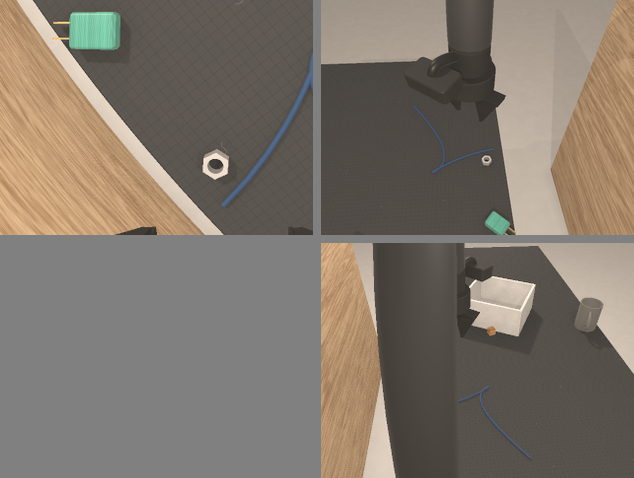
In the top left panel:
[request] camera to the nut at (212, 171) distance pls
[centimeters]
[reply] 28.8 centimeters
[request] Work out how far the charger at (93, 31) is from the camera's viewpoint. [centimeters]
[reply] 27.8 centimeters
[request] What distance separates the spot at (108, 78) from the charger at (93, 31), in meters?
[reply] 0.041 meters
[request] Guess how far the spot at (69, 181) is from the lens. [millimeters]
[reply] 785 millimeters
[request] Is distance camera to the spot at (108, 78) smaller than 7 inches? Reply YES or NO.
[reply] NO
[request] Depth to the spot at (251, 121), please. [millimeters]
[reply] 278 millimeters
